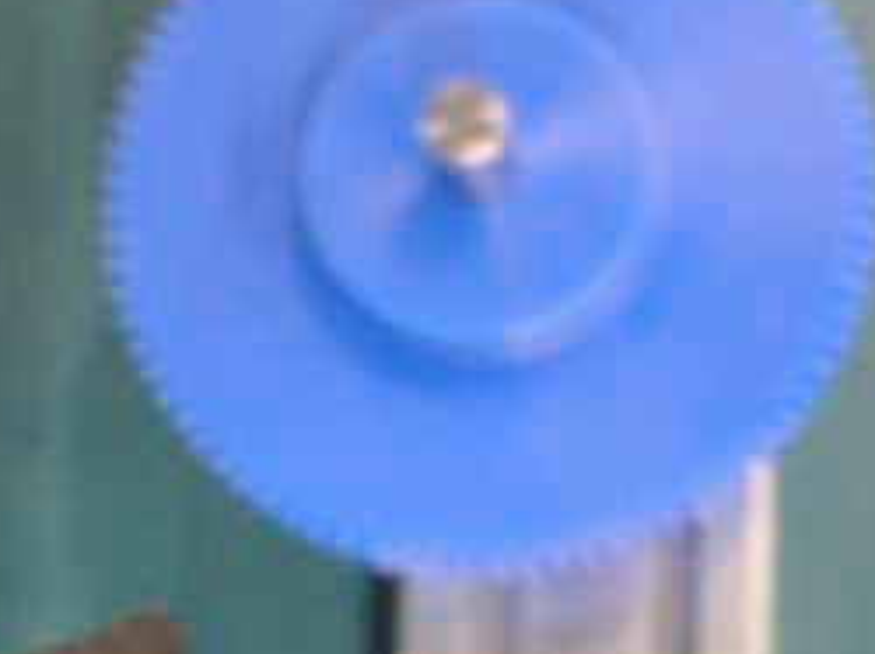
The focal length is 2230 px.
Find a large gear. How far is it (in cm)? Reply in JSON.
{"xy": [488, 180], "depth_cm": 33.1}
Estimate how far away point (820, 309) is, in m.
0.347
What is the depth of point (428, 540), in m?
0.342
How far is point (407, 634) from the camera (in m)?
0.363
